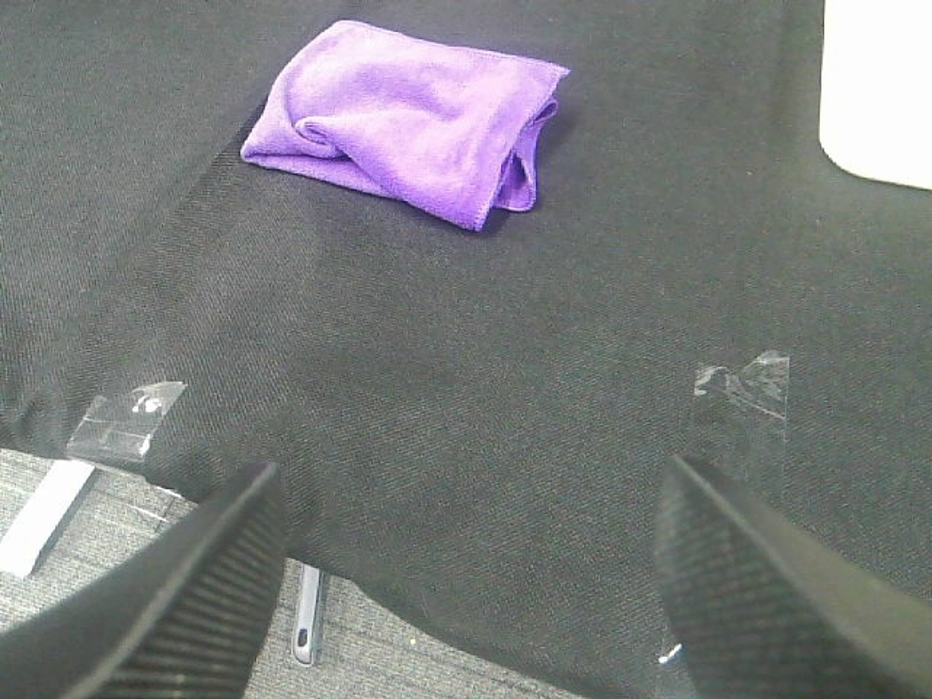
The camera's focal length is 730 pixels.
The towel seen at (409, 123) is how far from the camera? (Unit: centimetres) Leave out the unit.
46.8
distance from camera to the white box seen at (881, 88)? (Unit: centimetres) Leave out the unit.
47.9
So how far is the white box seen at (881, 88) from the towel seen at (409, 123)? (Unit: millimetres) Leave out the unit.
308
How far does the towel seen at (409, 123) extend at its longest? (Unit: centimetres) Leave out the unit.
18.1
